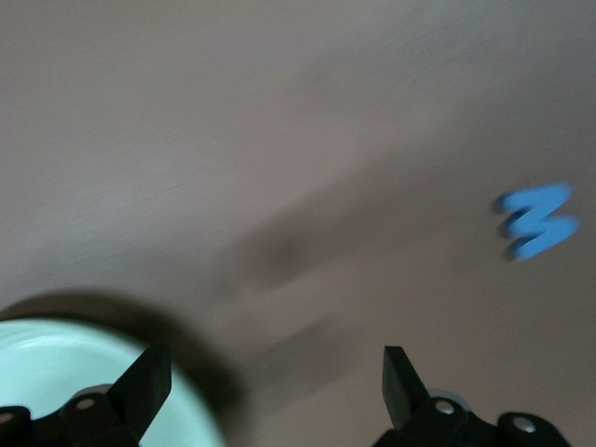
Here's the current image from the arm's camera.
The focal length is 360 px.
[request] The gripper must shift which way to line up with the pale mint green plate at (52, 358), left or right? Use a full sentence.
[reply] The pale mint green plate at (52, 358) lies to the gripper's left.
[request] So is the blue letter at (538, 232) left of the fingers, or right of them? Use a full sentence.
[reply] The lateral correction needed for the blue letter at (538, 232) is to the right.
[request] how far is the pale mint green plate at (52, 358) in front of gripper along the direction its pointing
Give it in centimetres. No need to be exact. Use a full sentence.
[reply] Measured along the approach axis, the fingertips are short of the pale mint green plate at (52, 358) by 5 centimetres.
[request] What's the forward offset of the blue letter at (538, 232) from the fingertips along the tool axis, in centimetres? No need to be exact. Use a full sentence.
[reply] The gripper's remaining advance to be level with the blue letter at (538, 232) is 4 centimetres.
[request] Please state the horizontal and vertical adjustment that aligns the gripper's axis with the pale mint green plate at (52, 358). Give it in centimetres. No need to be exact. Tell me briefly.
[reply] Shift 14 centimetres left and 2 centimetres down.
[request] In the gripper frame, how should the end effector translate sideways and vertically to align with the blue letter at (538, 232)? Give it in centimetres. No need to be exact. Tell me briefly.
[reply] It's 14 centimetres right and 6 centimetres up.
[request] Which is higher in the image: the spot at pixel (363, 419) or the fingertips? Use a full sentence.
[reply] In the image, the fingertips appear higher than the spot at pixel (363, 419).
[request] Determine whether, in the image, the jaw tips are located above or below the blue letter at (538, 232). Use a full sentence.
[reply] In the image, the jaw tips are below the blue letter at (538, 232).
